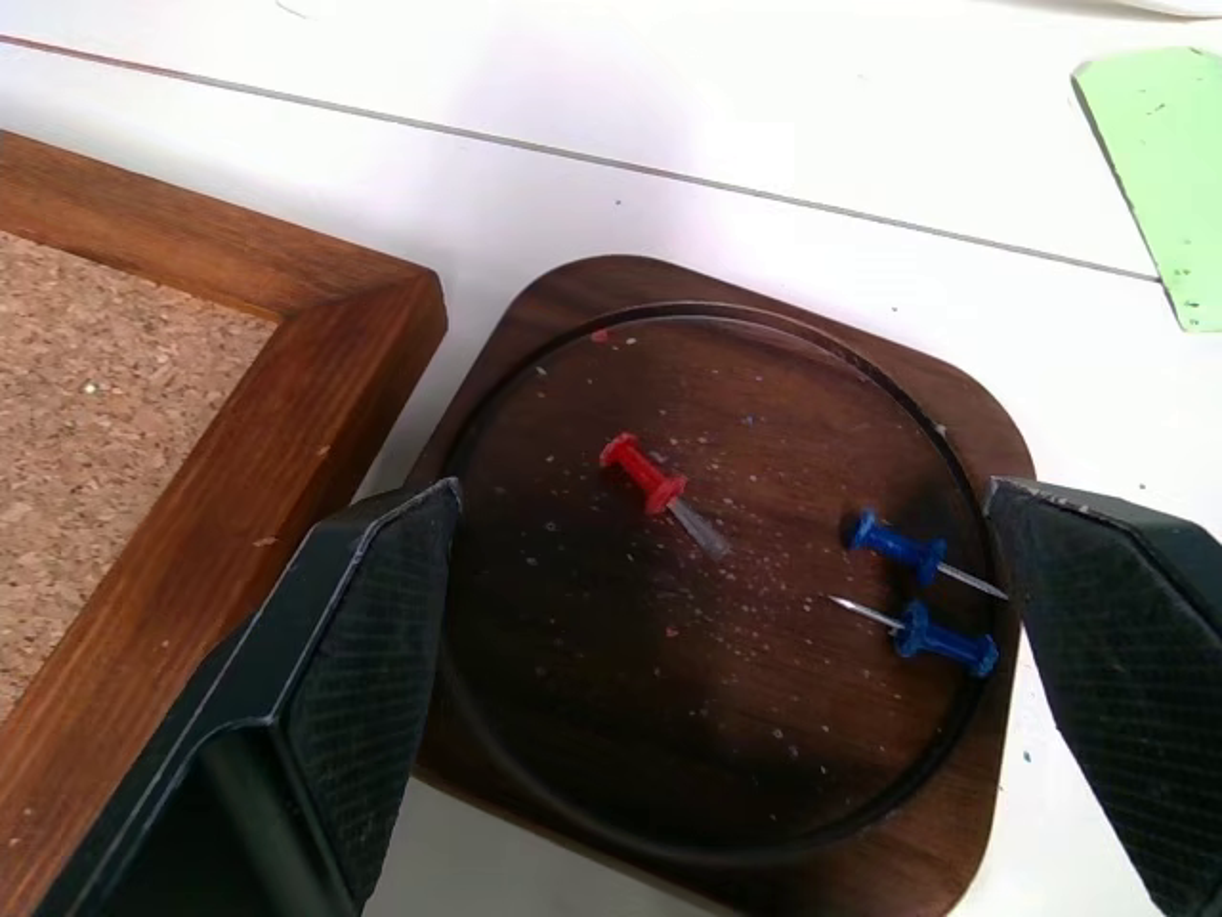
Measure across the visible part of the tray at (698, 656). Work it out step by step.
Real size ≈ 9.7 cm
Endpoints: (627, 867), (814, 316)
Size in the image = sqrt((814 - 627)^2 + (867 - 316)^2) = 582 px
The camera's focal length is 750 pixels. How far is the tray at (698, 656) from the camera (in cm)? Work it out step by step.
Depth = focal length * real size / size in the image = 750 * 9.7 / 582 = 12.5 cm
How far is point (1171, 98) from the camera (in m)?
0.196
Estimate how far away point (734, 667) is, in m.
0.110
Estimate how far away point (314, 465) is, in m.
0.112
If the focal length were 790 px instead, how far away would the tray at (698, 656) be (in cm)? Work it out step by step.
Depth = focal length * real size / size in the image = 790 * 9.7 / 582 = 13.2 cm
